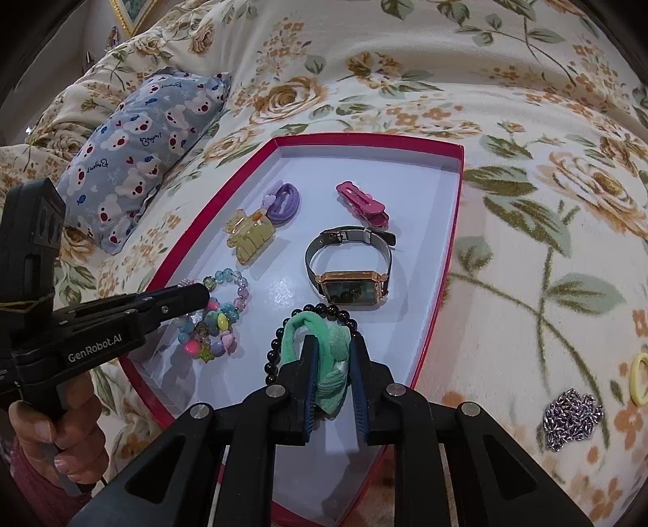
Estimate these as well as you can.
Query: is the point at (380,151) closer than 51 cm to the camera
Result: yep
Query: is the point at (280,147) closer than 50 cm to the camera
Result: yep
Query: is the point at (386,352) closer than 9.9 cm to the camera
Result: nope
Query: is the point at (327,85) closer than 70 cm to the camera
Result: yep
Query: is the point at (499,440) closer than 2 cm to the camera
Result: nope
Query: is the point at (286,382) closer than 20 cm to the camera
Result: yep
